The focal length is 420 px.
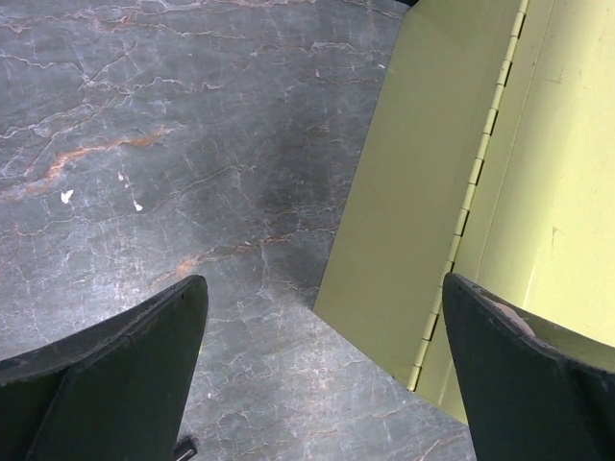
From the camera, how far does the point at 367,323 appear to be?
0.249 metres

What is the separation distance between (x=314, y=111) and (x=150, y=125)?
0.129 m

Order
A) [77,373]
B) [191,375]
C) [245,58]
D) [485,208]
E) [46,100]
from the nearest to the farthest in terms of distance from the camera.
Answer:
[77,373]
[191,375]
[485,208]
[46,100]
[245,58]

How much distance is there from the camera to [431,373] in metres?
0.179

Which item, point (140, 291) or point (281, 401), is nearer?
point (140, 291)

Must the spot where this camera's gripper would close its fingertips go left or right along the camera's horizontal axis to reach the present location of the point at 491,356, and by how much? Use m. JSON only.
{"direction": "right", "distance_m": 0.040}

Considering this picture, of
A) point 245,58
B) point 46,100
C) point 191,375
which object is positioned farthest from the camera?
point 245,58

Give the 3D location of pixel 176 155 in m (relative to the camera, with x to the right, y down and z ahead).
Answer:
(-0.099, -0.057, 0.322)

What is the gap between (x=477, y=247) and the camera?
0.178m

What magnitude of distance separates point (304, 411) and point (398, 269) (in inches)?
7.32

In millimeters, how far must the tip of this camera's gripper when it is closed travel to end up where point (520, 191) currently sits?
95

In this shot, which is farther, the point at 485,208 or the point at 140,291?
the point at 140,291

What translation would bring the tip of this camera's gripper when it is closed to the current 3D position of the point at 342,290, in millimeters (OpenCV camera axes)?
(20, 25, 155)

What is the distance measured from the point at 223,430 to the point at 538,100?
0.320 m

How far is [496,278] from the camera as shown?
0.169m

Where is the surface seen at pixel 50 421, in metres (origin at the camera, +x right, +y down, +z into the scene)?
(-0.040, 0.030, 0.067)

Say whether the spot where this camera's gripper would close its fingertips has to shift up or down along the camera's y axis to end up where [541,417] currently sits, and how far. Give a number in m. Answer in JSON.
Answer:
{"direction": "down", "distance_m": 0.017}

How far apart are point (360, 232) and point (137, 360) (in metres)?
0.227

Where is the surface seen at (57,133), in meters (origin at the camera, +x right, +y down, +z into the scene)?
(-0.177, -0.068, 0.301)

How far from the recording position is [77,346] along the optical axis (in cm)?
8.8

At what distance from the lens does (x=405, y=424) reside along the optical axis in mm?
378

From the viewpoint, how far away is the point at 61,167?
30.3 cm

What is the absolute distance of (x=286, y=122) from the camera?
0.342 meters

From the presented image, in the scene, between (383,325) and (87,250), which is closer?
(383,325)

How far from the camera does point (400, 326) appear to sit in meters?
0.211

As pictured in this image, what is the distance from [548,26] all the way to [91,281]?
32.3cm

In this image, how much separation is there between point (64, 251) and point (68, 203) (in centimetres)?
3.5
